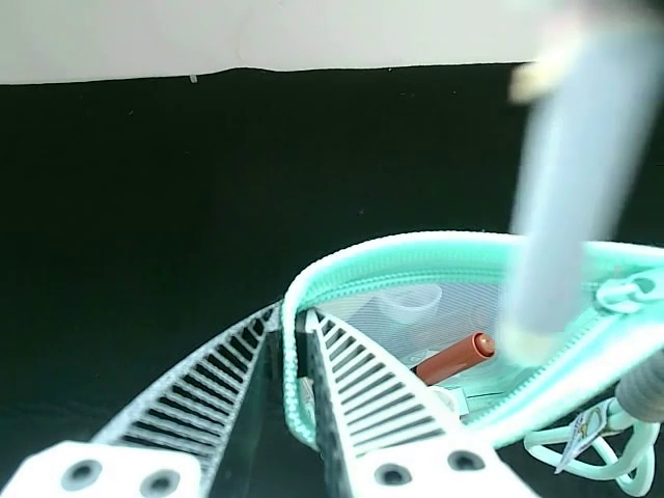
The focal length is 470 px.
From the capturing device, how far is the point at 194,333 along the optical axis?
290mm

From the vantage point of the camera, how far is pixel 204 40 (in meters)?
0.319

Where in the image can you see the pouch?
[415, 253]

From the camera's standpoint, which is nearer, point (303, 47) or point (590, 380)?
point (590, 380)

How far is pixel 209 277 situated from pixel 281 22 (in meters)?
0.175

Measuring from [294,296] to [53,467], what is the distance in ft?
0.240

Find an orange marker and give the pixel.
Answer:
(457, 358)

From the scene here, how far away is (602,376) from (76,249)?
288 mm

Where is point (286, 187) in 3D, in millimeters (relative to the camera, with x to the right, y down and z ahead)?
(-22, -37, 311)

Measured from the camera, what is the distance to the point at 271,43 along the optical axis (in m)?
0.320

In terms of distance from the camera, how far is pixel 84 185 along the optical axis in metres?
0.308

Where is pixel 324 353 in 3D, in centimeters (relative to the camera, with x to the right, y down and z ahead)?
(0.1, 2.6, 10.9)

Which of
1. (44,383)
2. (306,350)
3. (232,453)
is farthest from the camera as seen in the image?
(44,383)

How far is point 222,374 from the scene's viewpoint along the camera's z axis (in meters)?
0.102

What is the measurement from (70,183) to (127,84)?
77 mm

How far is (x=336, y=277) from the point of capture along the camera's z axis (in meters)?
0.143

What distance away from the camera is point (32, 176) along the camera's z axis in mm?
309

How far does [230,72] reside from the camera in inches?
12.85

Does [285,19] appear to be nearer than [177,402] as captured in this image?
No
